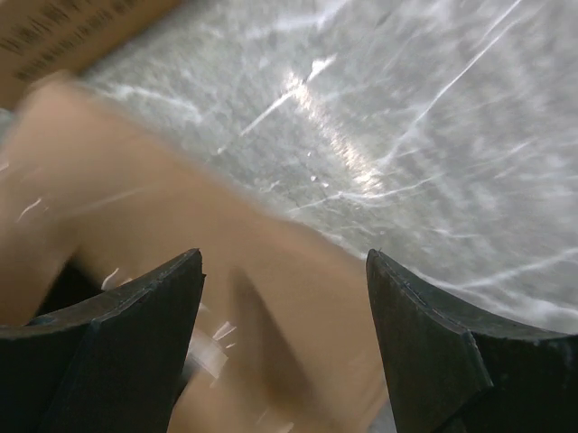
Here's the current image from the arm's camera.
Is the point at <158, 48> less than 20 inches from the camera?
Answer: yes
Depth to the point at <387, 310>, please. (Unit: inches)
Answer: 4.7 inches
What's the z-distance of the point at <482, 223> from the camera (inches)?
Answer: 9.5 inches
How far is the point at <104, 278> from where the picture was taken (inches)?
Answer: 7.3 inches
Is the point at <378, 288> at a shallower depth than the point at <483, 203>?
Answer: yes
